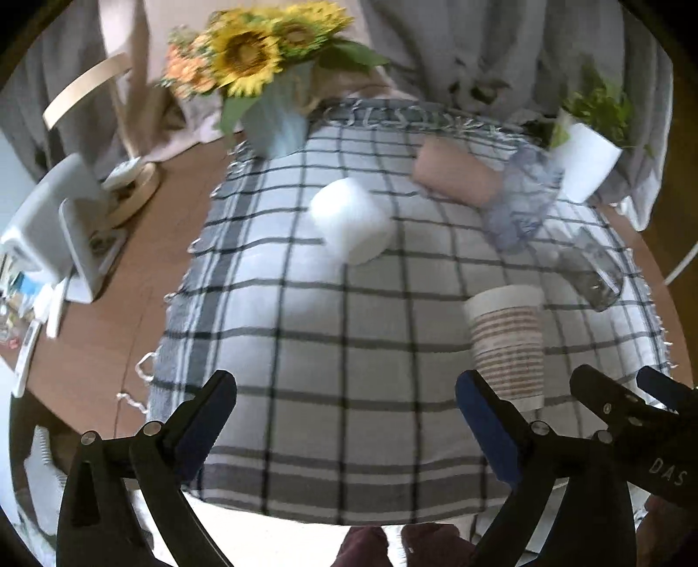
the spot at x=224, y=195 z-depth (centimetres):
34
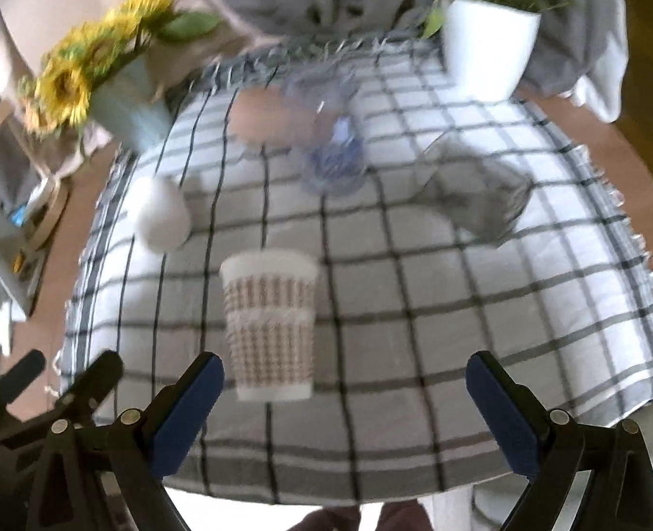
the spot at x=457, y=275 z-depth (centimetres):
22
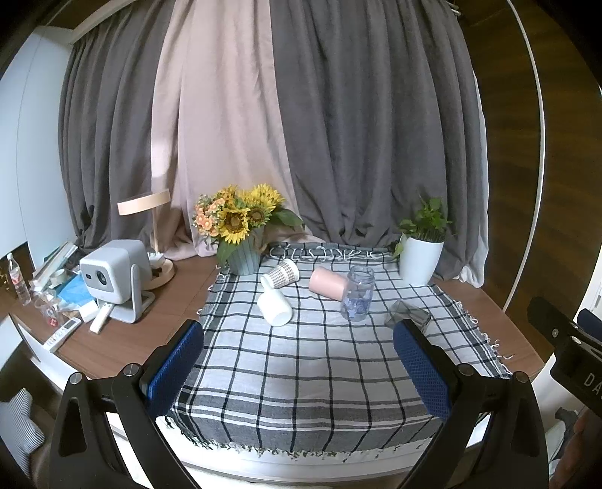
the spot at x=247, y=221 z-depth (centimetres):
56
